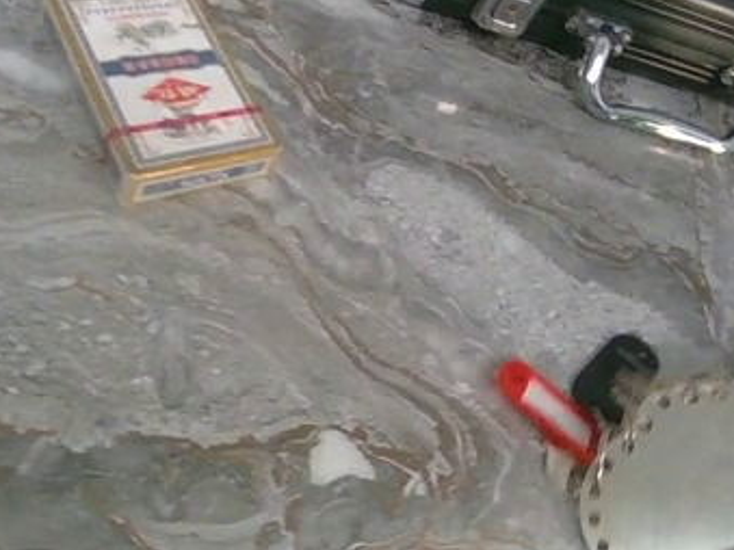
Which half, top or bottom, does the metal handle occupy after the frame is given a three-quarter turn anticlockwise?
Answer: bottom
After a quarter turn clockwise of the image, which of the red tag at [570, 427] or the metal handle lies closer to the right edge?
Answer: the metal handle
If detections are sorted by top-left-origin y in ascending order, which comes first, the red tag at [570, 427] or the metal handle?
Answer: the metal handle
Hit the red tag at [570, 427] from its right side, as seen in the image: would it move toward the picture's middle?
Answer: yes
